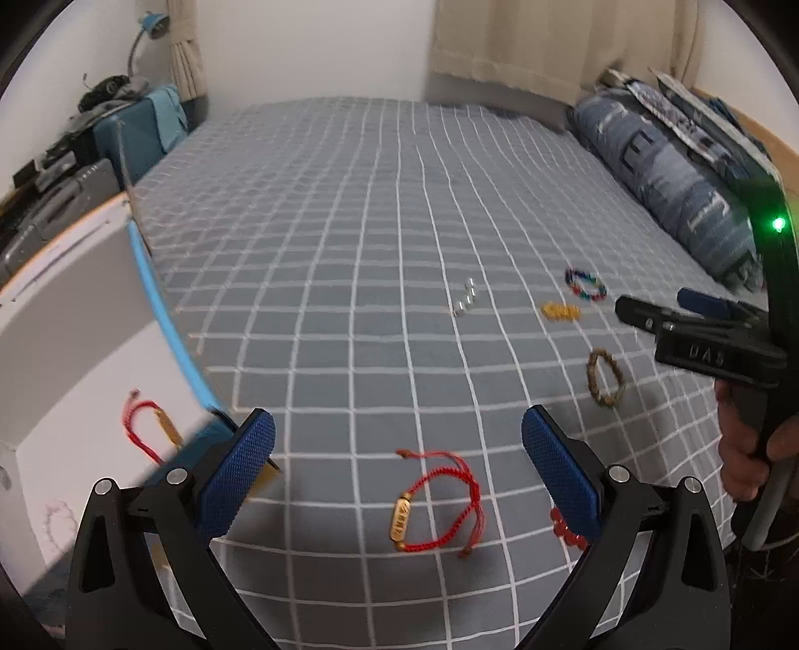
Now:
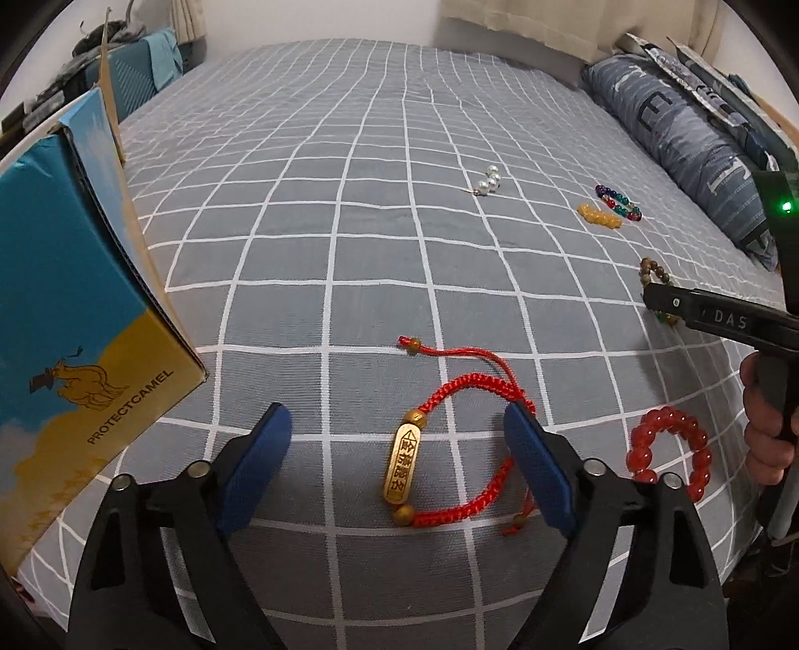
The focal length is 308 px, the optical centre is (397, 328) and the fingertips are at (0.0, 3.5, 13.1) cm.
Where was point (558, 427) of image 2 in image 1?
[496, 494]
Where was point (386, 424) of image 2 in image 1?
[390, 498]
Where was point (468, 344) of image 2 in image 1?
[439, 449]
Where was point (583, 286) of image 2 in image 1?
[529, 392]
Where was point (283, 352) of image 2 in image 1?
[328, 457]
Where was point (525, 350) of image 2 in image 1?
[478, 448]
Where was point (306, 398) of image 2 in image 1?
[343, 485]
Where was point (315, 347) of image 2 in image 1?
[347, 454]
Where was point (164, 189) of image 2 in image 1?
[204, 306]
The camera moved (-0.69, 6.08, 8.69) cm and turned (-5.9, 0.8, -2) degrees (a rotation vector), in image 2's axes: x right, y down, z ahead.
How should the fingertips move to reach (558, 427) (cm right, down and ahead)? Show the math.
In image 1: (496, 494)
Lens distortion: significant, but it mostly cancels in the depth
Corrected for the turn = (496, 494) rotated by (5.9, -0.8, 2) degrees = (482, 458)
Parallax in x = 482 - 558 = -76 px
Pixels from centre = 482 - 397 = 85 px
Depth = (focal length * move right - pixels from centre * move ahead) / parallax = (308 * (-0.69) - 85 * 8.69) / (-76) = (-212.52 - 738.65) / (-76) = -951.17 / (-76) = 12.5 cm
Right of the camera ≈ 7.5 cm
Down from the camera ≈ 4.6 cm
Offset = (right, down, depth) - fingertips = (7.5, 4.6, 12.5) - (0.0, 3.5, 13.1) = (7.5, 1.1, -0.6) cm
Would the fingertips close on that exact spot? no
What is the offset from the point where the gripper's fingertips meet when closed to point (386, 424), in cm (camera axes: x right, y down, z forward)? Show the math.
In image 1: (390, 498)
Lens distortion: too large to triangulate
Estimated depth ≈ 11.4 cm
Right of the camera = (x - centre x) * depth / focal length = (386 - 397) * 11.4 / 308 = -0.4 cm
Down from the camera = (y - centre y) * depth / focal length = (424 - 328) * 11.4 / 308 = 3.6 cm
Offset = (right, down, depth) - fingertips = (-0.4, 3.6, 11.4) - (0.0, 3.5, 13.1) = (-0.4, 0.1, -1.7) cm
Would the fingertips close on that exact spot? yes
